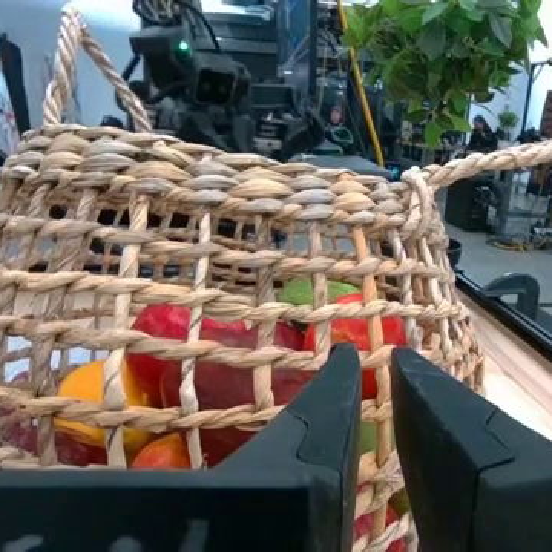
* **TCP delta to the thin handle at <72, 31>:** 0.172 metres left, 0.092 metres up, 0.241 metres forward
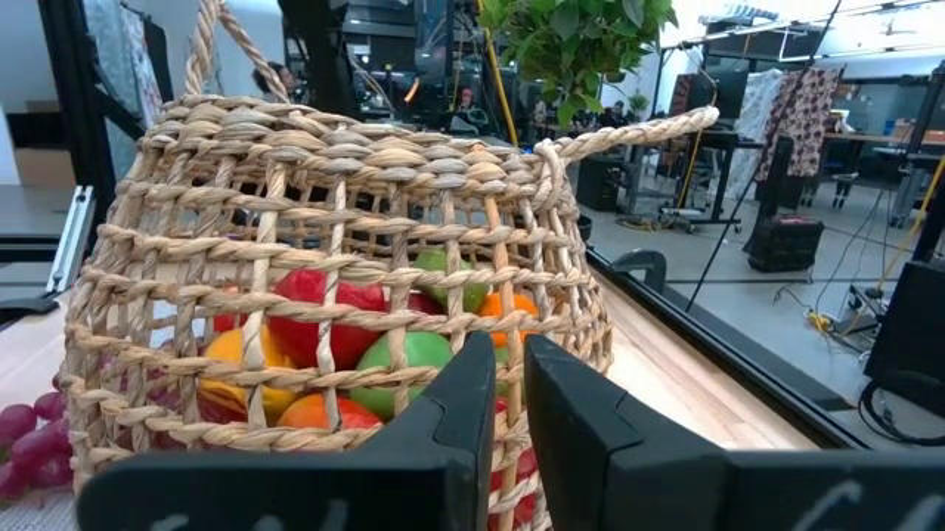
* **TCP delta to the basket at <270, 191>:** 0.088 metres left, 0.018 metres up, 0.090 metres forward
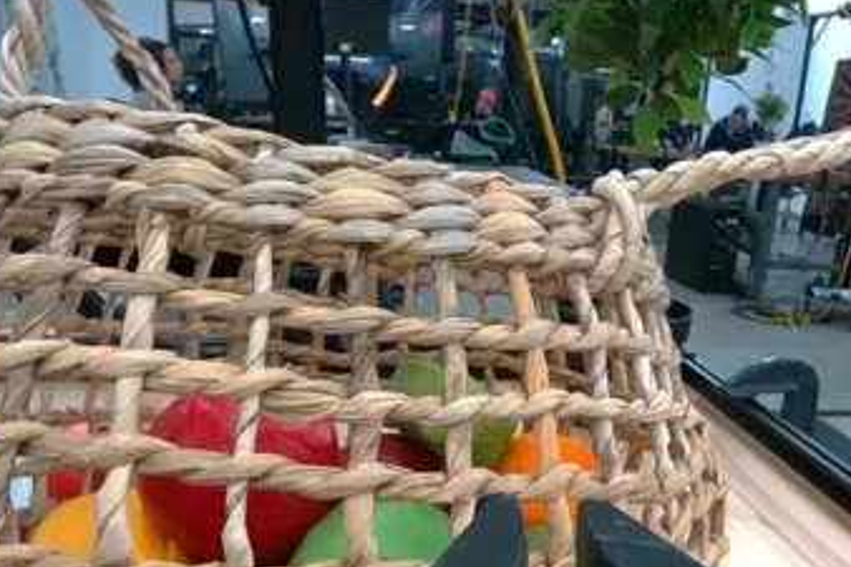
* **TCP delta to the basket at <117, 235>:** 0.098 metres left, 0.021 metres up, 0.098 metres forward
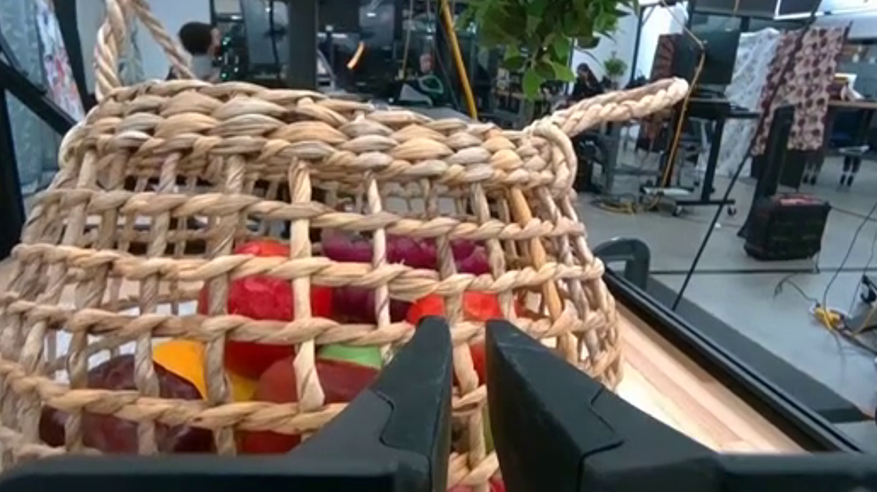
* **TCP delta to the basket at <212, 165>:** 0.073 metres left, 0.020 metres up, 0.066 metres forward
